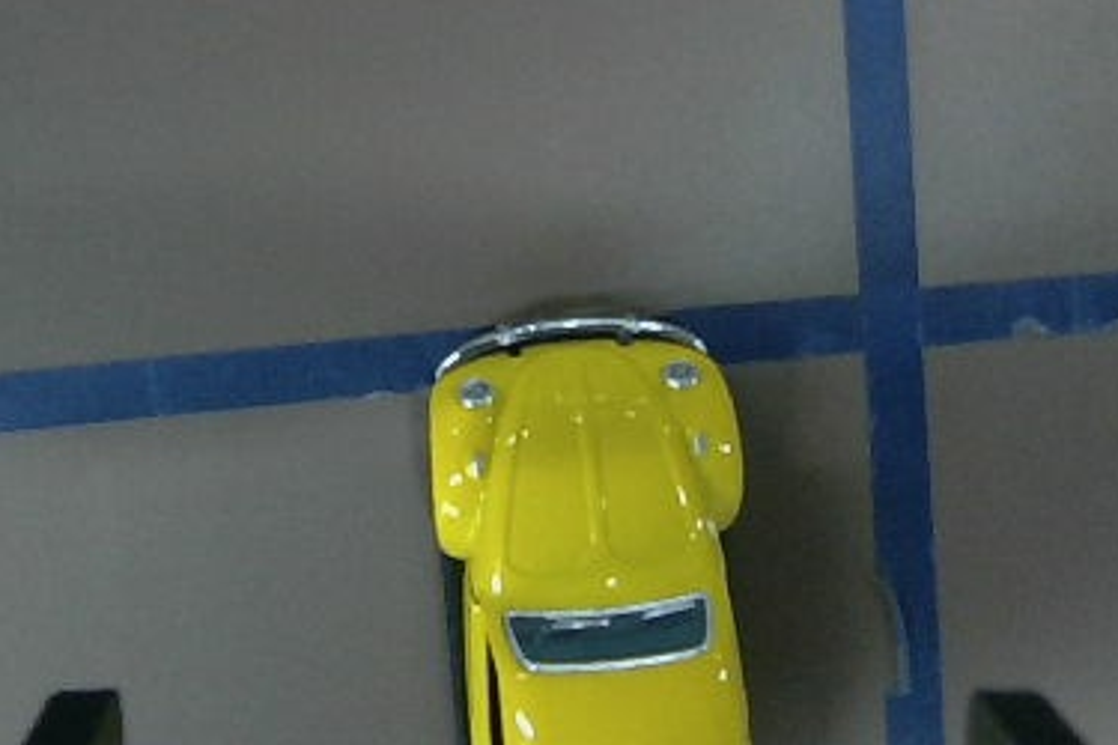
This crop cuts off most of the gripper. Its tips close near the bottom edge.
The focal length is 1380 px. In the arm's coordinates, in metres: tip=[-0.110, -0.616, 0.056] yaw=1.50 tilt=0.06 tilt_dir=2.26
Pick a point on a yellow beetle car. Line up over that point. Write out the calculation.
Yellow beetle car: pixel (582, 433)
Spot straight below the gripper: (512, 634)
Gap right in the image ≈ 0.010 m
Gap up in the image ≈ 0.026 m
Image right, in the arm's axes = (cos(yaw), sin(yaw)) = (cos(1.50), sin(1.50)) = (0.071, 0.997)
Image up, in the arm's axes = (-sin(yaw), cos(yaw)) = (-0.997, 0.071)
Move = gap right × image right + gap up × image up = 0.010 × (0.071, 0.997) + 0.026 × (-0.997, 0.071) = (-0.025, 0.012) m
Goal = tip + move = (-0.110, -0.616) + (-0.025, 0.012) = (-0.135, -0.604) m
Length of the move = √((-0.025)² + 0.012²) = 0.028 m
Lined up before moving (within 0.02 m)? 0.028 ≥ 0.02, so no
